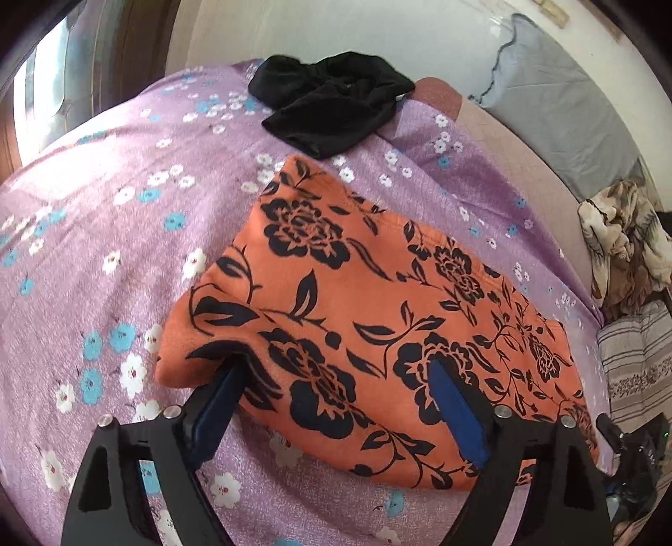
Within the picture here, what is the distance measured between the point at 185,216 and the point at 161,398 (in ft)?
0.502

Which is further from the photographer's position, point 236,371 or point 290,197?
point 290,197

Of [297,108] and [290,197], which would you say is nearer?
[290,197]

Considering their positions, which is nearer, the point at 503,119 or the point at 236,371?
the point at 236,371

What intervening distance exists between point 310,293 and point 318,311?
0.043ft

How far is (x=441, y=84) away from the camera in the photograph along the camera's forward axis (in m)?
0.429

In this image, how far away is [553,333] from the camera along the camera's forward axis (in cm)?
29.5

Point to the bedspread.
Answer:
(105, 219)

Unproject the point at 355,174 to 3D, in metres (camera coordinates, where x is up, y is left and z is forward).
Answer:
(0.158, -0.029, 0.330)

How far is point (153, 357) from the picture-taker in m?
0.123

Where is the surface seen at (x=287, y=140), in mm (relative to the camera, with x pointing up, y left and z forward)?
(211, 68, 316)

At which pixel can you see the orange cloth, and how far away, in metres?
[357,303], 0.179 metres

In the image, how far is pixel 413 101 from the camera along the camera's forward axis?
388 mm

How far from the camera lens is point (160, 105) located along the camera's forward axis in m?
0.281

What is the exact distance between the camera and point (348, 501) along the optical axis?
121mm

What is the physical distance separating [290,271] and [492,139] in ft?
1.639

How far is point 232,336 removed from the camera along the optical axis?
10.0 centimetres

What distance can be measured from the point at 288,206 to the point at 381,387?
0.157 meters

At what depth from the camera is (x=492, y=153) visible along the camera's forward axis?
379 millimetres
